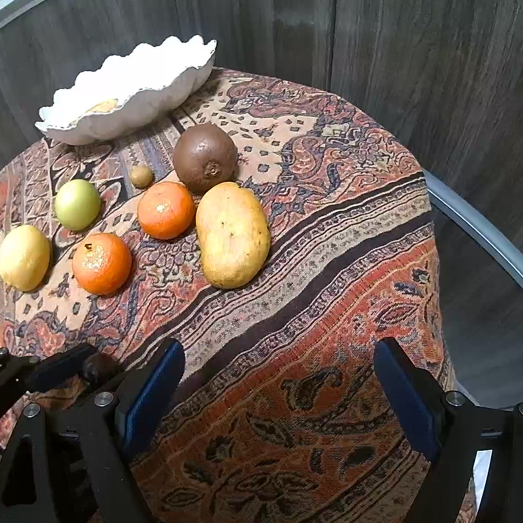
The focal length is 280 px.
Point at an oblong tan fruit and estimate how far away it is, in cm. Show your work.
Location: (232, 230)
Endpoints: (198, 239), (268, 229)
Apparent size = √((268 - 198)² + (239 - 229)²) = 71 px
Real size ≈ 4.6 cm
Depth = focal length · real size / apparent size = 280 · 4.6 / 71 = 18.1 cm
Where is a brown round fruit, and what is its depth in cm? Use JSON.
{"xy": [204, 154], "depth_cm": 20.4}
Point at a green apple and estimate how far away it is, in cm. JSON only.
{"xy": [77, 203], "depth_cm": 20.2}
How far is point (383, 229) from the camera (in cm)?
20.6
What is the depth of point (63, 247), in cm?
21.5
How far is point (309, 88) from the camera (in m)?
0.317
